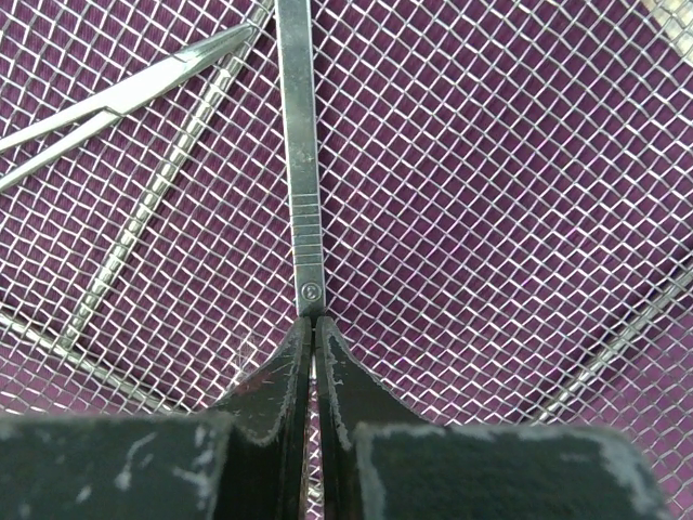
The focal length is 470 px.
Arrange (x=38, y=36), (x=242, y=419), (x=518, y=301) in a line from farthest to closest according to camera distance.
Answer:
1. (x=518, y=301)
2. (x=38, y=36)
3. (x=242, y=419)

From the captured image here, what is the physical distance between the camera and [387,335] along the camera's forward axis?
160 millimetres

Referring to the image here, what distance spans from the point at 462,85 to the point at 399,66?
19 millimetres

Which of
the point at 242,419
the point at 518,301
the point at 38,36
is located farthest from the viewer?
the point at 518,301

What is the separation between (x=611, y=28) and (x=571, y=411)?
12.3 cm

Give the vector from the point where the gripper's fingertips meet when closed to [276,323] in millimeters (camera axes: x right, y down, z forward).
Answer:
(-13, -1, 6)

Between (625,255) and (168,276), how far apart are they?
14.6cm

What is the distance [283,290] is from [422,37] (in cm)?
8.5

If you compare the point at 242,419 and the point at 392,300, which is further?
the point at 392,300

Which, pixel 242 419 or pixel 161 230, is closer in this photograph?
pixel 242 419

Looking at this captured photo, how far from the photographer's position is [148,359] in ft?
0.518

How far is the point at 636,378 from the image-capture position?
0.162m

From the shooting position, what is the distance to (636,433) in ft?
0.503

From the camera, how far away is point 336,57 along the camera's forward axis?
12.7cm

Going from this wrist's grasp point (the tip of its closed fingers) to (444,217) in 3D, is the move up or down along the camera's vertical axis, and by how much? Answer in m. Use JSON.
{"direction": "up", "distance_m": 0.035}

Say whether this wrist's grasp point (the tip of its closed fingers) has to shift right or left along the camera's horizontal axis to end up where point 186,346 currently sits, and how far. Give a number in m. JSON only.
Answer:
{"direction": "left", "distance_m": 0.045}

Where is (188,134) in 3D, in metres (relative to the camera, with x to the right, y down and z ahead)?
(-0.046, -0.036, 0.133)

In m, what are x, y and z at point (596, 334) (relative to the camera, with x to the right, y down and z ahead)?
(0.084, 0.025, 0.161)

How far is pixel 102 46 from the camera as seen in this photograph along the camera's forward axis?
125 mm

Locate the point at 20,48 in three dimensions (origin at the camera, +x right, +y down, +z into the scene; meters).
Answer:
(-0.089, -0.058, 0.123)

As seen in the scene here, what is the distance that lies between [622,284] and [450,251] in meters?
0.056

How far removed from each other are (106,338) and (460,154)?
131 millimetres

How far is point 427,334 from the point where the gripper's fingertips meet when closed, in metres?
0.039

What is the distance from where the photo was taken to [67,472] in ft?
0.099

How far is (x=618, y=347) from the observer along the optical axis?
0.530 ft

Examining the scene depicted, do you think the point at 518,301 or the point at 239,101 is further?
the point at 518,301

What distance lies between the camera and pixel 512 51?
12.9 centimetres
